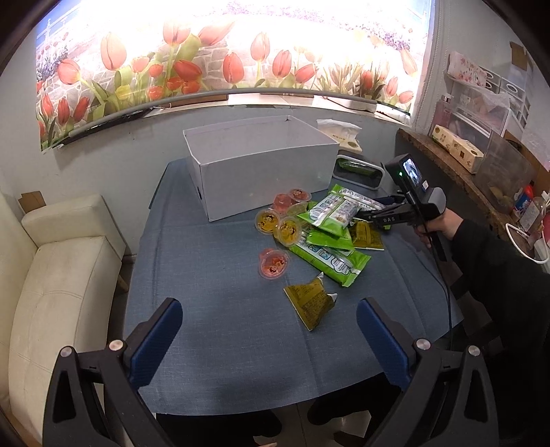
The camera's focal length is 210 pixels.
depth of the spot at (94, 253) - 61.7 centimeters
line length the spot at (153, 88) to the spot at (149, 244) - 46.3 centimeters
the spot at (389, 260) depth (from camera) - 35.0 centimeters
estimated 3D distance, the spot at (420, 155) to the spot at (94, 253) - 149.9 centimeters
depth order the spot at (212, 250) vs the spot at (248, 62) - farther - the spot at (248, 62)
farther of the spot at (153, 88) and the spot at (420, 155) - the spot at (420, 155)
